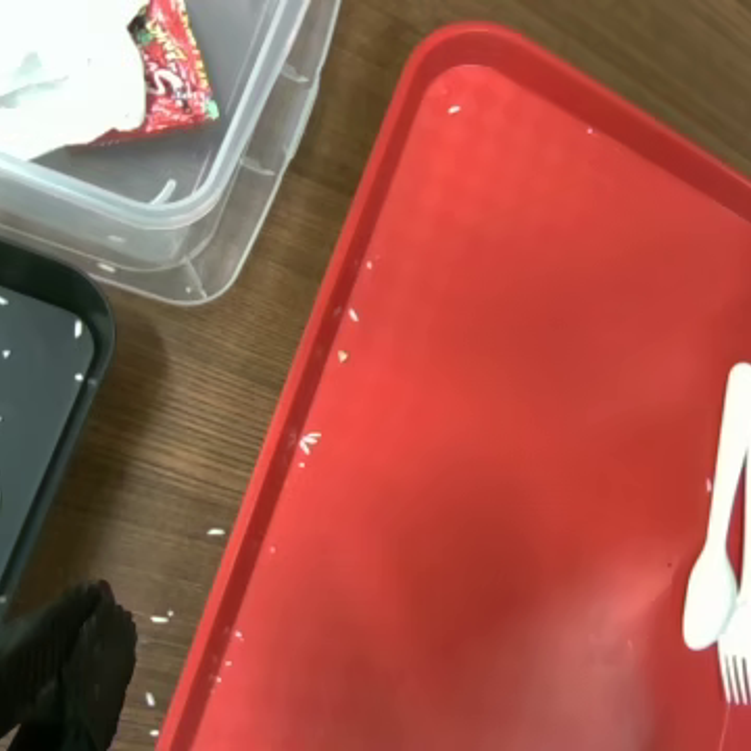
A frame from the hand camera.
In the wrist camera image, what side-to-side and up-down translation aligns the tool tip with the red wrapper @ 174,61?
Left 0.107 m, then up 0.068 m

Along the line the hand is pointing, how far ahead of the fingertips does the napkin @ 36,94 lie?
0.187 m

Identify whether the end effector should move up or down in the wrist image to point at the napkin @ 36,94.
Up

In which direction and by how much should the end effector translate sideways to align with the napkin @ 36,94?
Left 0.149 m

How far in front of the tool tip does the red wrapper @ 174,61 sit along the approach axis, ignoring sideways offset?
0.212 m

